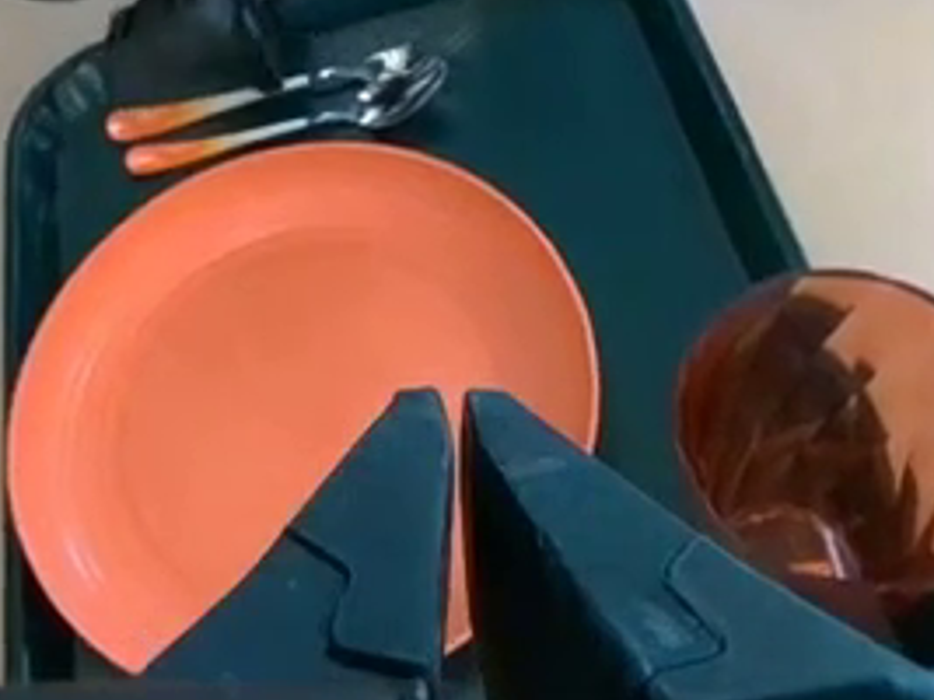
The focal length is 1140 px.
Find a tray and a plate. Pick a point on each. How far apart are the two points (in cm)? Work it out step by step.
Tray: at (585, 113), depth ≈ 56.4 cm
Plate: at (327, 278), depth ≈ 52.9 cm
Difference in the image plane ≈ 15.1 cm
Depth difference = 56.4 - 52.9 = 3.5 cm
Distance = sqrt(difference in the image plane^2 + depth difference^2) = sqrt(15.1^2 + 3.5^2) = 15.5 cm
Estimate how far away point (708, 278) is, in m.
0.502
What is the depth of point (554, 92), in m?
0.574
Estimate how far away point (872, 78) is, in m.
0.544
